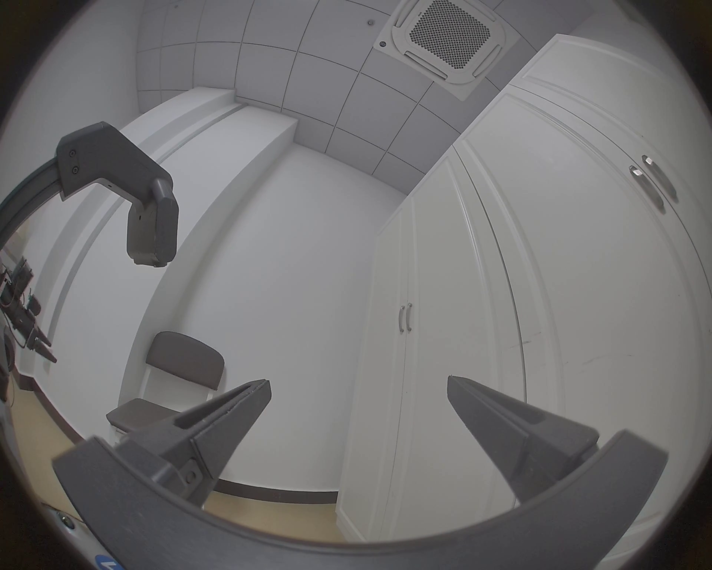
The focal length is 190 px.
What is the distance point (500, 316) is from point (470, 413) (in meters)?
0.403

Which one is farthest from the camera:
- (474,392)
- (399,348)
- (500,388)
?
(399,348)

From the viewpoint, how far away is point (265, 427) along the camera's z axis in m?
0.823

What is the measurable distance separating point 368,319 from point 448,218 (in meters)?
0.646

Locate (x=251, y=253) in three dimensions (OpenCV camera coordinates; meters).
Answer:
(-0.686, -0.219, 1.164)

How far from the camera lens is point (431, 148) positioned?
1.662 meters

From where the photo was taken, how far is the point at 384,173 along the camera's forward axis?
2.055 m

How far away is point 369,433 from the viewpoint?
25.86 inches

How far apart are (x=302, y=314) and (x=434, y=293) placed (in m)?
0.822

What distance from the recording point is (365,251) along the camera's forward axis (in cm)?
158.2

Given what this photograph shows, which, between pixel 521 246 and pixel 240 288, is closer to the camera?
pixel 521 246

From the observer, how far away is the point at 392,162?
191.0 centimetres

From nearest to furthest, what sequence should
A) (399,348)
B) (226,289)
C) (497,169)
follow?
(497,169) → (399,348) → (226,289)

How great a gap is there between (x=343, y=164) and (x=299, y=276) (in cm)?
152.9

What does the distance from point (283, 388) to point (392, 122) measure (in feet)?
7.759

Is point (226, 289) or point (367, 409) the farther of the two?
point (226, 289)

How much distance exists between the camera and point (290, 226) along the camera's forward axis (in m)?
1.370

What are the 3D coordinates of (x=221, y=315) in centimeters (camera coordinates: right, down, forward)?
(-76.4, 16.4, 94.8)

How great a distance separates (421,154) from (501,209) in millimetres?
1824

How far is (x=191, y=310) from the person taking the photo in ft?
2.879

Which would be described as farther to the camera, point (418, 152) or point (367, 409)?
point (418, 152)

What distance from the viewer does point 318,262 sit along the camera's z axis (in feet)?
4.433

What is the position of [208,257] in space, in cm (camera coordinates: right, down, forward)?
(-93.8, -18.4, 102.5)
